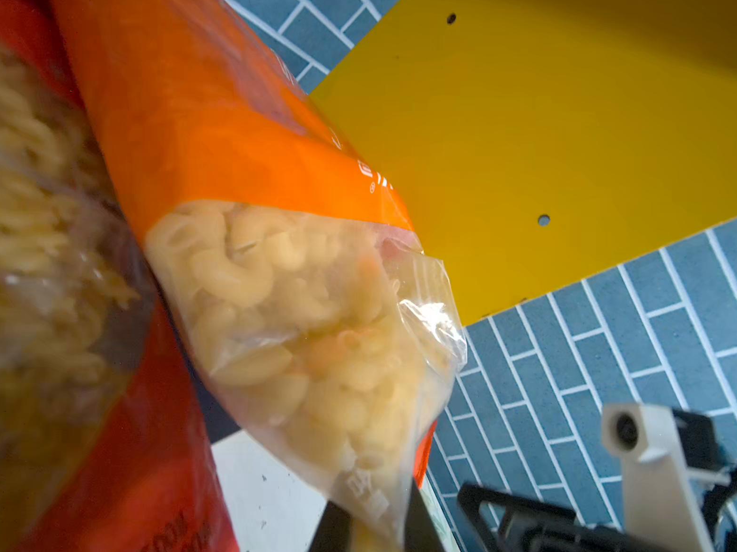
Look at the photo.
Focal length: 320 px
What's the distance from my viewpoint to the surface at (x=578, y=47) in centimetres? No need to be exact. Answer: 17
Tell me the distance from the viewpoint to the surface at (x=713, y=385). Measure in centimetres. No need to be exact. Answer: 36
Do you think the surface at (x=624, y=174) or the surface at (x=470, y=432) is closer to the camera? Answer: surface at (x=624, y=174)
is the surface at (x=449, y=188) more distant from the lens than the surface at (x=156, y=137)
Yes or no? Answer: yes
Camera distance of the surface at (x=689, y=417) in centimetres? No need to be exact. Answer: 17
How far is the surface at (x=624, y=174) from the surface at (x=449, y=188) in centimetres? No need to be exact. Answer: 9
